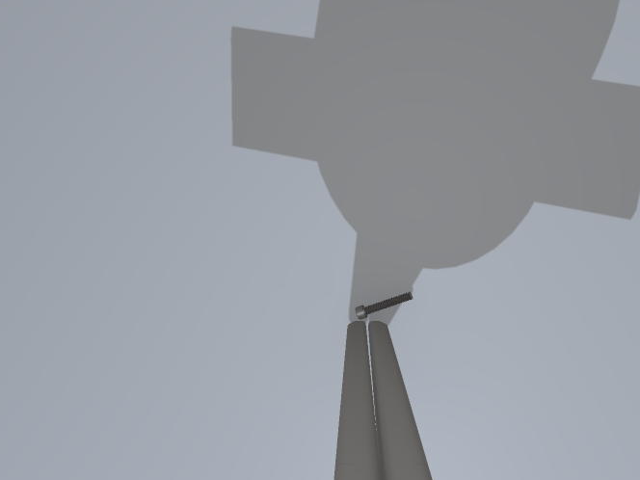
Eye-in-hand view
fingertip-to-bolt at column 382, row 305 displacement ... Right: 0.2 in, then up: 0.3 in, then forward: 0.0 in.
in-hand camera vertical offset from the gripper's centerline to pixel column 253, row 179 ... Up: 1.7 in.
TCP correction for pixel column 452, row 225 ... Right: 1.1 in, then up: 1.4 in.
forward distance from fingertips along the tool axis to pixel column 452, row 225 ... 0.4 in.
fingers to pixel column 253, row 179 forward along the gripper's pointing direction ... 1.1 in.
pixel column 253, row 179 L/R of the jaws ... Left.
